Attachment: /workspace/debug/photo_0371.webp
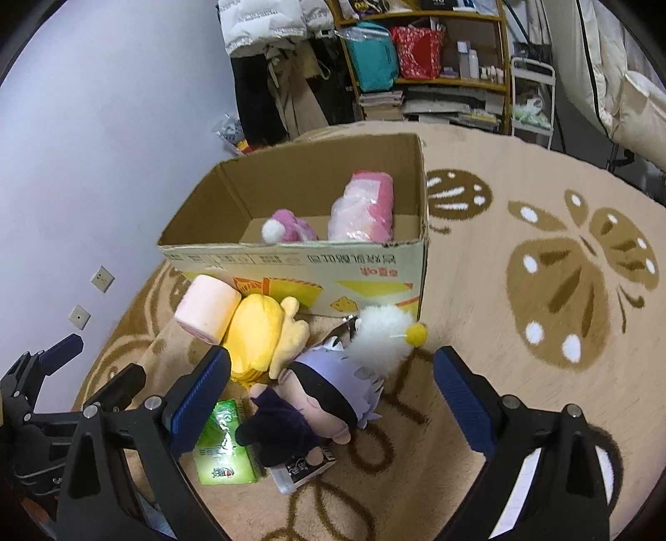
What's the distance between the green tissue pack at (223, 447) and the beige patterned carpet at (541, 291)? approximately 32.3 cm
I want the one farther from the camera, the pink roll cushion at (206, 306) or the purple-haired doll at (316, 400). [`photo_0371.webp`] the pink roll cushion
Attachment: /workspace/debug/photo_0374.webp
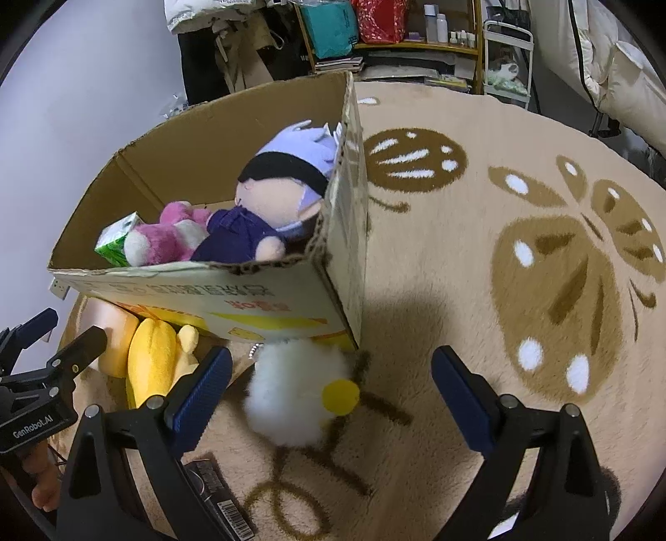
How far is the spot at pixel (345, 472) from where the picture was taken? approximately 11.6 cm
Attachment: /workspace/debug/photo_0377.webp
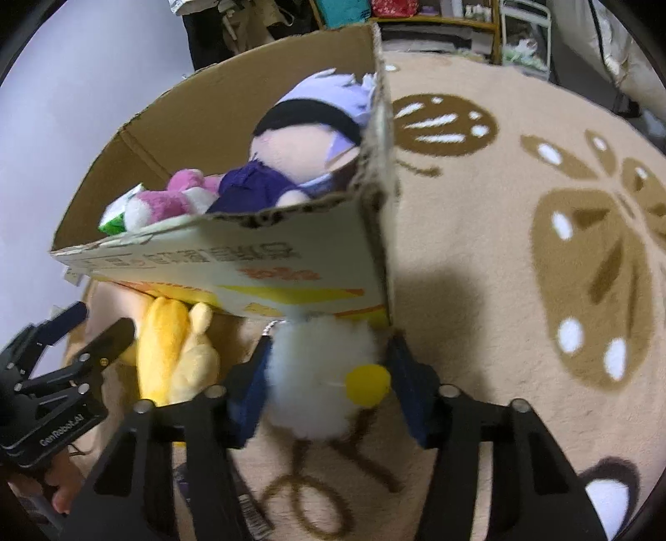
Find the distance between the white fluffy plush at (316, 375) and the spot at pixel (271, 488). approximately 9.5 cm
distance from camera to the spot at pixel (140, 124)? approximately 15.6 cm
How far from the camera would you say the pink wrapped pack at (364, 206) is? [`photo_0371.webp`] approximately 22.5 cm
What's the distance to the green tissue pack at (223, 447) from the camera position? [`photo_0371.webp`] approximately 15.6 cm
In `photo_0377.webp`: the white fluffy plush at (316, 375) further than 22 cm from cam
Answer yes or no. no
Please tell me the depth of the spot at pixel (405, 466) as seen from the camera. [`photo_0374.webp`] approximately 11.2 cm
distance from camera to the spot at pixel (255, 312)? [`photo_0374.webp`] approximately 9.9 cm
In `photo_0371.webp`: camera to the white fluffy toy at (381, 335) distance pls approximately 17.7 cm
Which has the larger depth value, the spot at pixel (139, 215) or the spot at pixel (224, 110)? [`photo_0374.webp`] the spot at pixel (139, 215)
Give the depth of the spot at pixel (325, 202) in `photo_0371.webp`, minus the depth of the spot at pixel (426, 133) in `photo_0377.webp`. 11.9 cm
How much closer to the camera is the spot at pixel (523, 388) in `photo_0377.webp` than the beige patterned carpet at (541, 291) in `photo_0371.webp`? 9.6 cm
